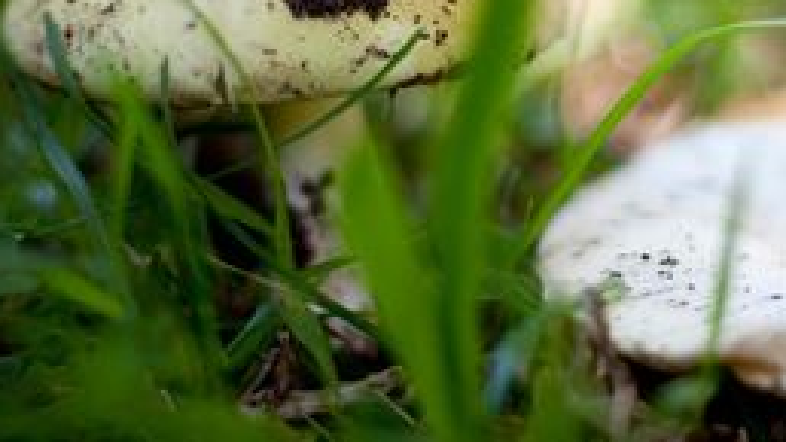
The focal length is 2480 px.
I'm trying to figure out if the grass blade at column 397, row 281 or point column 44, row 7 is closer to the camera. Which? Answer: the grass blade at column 397, row 281
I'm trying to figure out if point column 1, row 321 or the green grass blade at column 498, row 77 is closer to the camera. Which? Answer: the green grass blade at column 498, row 77
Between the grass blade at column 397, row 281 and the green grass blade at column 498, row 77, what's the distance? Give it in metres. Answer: 0.024 metres
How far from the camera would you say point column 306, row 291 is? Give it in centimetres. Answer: 29.2 centimetres
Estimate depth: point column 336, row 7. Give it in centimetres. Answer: 30.9 centimetres
